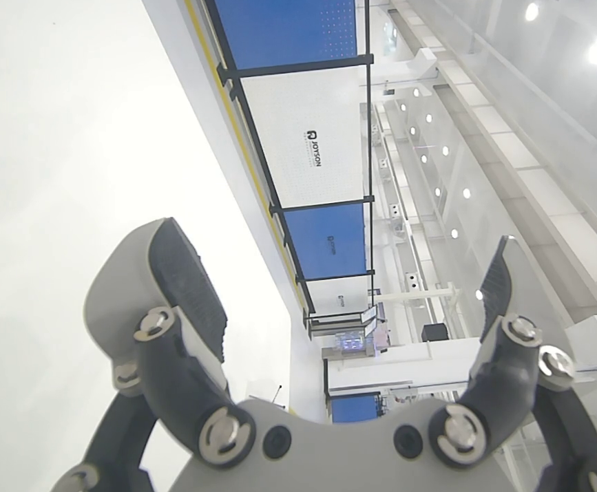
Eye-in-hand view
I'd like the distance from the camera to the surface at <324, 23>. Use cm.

190.9 centimeters

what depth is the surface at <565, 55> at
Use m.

3.093 meters

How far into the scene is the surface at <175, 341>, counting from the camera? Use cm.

8.1 centimeters

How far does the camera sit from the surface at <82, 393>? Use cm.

27.0 centimeters

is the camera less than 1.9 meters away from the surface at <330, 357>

no

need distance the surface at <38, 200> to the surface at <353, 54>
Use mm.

2291 millimeters

